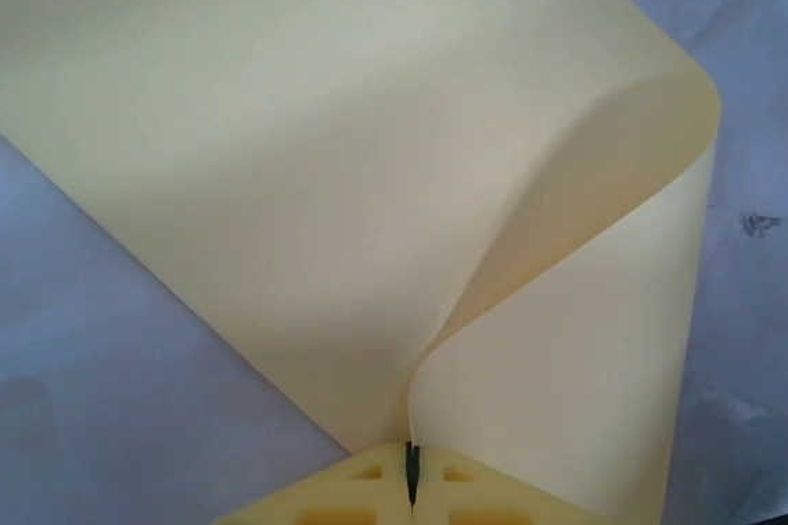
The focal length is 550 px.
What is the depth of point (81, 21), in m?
0.07
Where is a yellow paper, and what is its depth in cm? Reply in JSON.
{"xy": [355, 143], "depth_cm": 8.7}
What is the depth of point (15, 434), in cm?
7.3
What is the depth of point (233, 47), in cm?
8.0
